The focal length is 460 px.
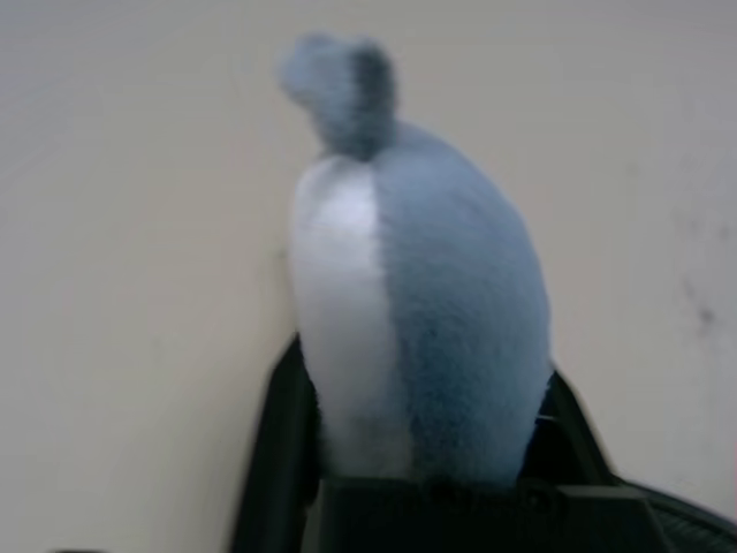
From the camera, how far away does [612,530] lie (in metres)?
0.058

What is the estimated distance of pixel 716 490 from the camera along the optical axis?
0.148m

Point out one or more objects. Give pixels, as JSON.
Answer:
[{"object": "small white-and-grey plush charm", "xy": [419, 311]}]

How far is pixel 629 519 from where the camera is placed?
0.059 metres
